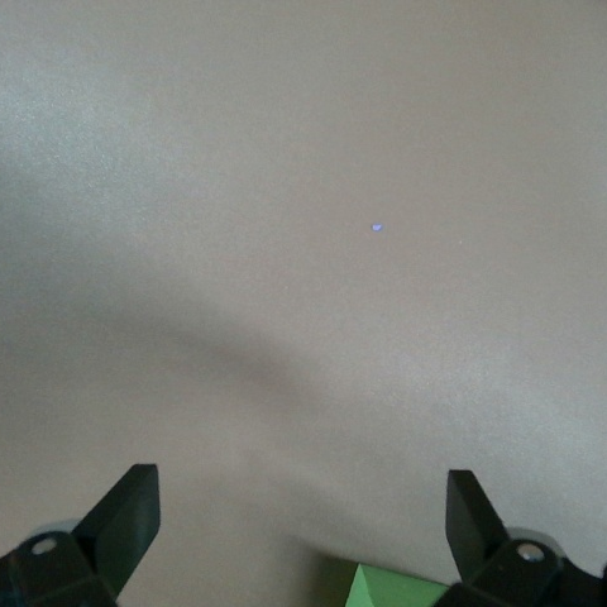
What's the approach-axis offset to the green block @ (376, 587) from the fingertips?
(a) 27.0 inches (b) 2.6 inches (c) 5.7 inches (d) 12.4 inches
b

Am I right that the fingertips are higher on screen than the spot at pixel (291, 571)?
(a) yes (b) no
a

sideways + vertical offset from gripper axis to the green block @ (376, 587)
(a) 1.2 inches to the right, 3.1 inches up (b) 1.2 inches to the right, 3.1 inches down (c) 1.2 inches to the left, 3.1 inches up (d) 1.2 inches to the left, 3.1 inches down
b

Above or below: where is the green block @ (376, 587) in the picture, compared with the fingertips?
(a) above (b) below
b

